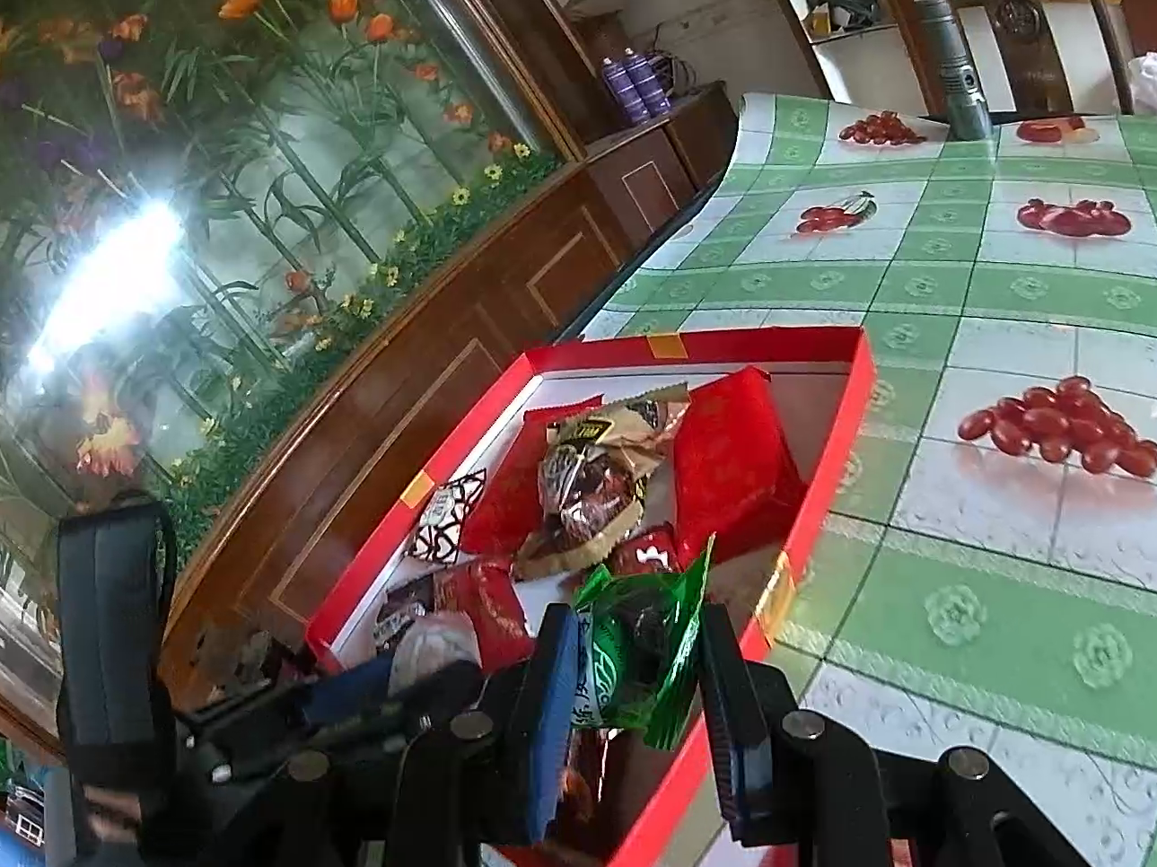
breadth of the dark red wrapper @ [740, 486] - 5 centimeters.
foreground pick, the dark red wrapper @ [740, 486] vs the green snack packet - The green snack packet.
